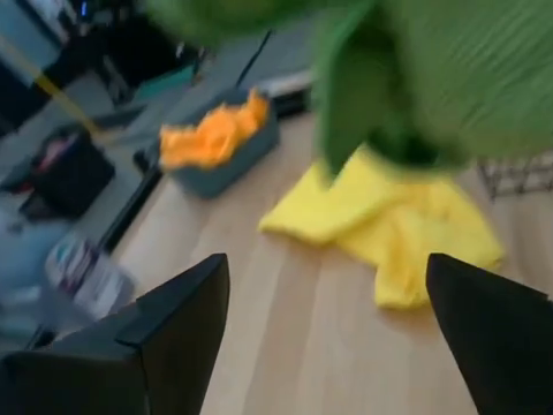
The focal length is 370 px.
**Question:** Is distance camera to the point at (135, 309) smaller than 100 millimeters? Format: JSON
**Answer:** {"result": true}

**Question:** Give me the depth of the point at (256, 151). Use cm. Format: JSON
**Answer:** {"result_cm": 60.1}

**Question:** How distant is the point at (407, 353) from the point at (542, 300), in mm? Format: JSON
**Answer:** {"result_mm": 263}

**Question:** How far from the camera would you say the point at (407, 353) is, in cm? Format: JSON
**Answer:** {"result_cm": 30.6}

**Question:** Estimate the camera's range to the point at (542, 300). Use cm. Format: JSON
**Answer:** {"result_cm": 7.1}

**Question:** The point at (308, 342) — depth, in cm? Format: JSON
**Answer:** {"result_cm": 34.9}

